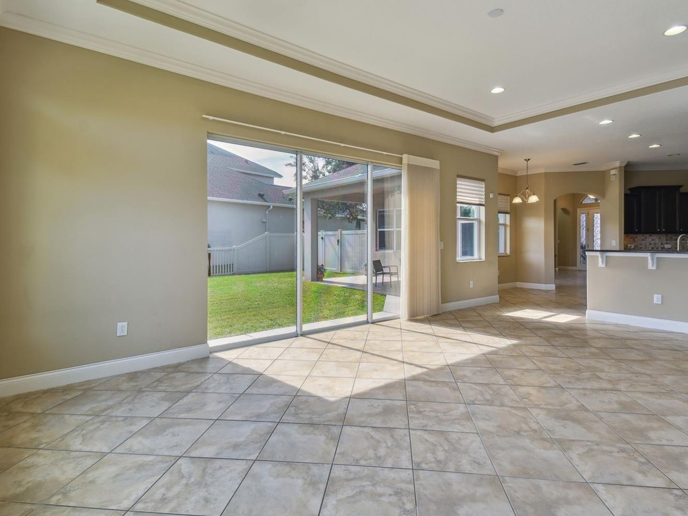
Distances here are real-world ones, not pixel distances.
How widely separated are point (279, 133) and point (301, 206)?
2.83 feet

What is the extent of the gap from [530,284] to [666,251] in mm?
3728

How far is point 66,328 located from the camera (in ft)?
9.59

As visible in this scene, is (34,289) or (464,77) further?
(464,77)

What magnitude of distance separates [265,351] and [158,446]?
1.80 metres

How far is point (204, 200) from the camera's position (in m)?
3.57

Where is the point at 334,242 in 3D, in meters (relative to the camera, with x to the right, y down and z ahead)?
(-0.13, -0.21, 4.85)

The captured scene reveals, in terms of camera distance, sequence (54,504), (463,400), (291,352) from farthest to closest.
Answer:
(291,352) > (463,400) > (54,504)

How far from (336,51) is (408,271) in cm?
303

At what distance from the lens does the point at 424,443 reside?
2112 mm

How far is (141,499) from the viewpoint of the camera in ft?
5.45

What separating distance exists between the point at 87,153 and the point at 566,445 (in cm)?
403

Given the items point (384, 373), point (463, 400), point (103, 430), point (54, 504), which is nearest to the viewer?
point (54, 504)

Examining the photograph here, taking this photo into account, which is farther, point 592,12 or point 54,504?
point 592,12

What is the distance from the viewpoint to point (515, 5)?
277 centimetres

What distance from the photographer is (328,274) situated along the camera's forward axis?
4.76 meters

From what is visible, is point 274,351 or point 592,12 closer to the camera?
point 592,12

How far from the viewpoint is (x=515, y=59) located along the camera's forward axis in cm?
358

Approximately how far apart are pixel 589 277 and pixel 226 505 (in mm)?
5874

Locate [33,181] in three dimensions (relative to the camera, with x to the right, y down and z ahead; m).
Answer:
(-2.40, -0.59, 2.77)

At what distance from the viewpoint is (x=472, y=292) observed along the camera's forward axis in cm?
643

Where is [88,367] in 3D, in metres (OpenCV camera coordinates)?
(-2.14, 0.92, 3.01)

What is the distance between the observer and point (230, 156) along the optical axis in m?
3.86
